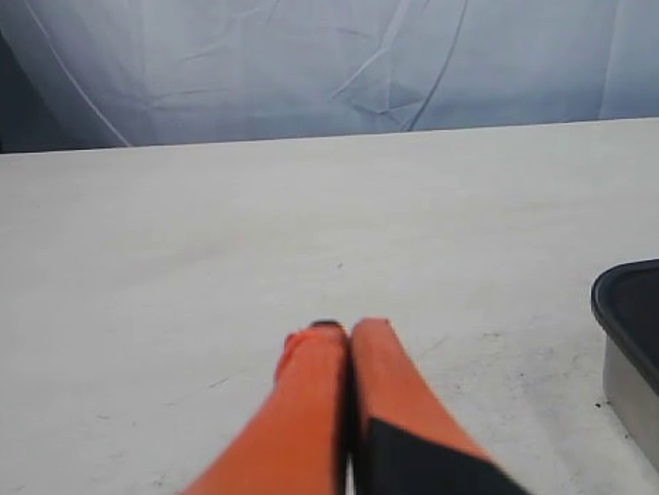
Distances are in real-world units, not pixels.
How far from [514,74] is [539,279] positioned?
1.052ft

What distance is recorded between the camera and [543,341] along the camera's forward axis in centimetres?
42.0

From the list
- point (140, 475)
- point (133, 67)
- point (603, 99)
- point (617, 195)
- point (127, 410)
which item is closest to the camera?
point (140, 475)

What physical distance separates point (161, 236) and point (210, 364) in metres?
0.152

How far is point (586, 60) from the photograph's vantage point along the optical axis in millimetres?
713

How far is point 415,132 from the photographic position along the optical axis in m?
0.740

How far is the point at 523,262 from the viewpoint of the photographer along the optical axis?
19.30 inches

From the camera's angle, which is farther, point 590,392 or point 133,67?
point 133,67

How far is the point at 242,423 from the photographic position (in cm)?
37.1

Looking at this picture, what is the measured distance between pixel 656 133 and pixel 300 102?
0.354 metres

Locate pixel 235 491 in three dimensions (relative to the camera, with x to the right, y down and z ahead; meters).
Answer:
(-0.009, 0.024, 0.072)

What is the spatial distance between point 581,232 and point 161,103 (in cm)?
41.8

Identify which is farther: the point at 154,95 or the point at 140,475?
the point at 154,95

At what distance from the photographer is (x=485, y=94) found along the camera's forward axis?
2.382 ft

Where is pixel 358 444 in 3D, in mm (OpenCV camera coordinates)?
(4, 28, 103)

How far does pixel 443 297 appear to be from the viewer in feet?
1.501

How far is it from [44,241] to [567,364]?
0.375 metres

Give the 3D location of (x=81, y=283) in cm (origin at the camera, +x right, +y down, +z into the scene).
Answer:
(-16.7, 2.4, 47.9)

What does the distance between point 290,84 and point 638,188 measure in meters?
0.341

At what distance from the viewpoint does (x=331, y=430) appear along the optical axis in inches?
3.35

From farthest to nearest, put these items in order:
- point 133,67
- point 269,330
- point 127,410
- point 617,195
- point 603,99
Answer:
point 603,99 → point 133,67 → point 617,195 → point 269,330 → point 127,410

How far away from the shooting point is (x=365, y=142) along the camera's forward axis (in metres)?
0.671

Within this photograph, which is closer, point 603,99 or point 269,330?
point 269,330
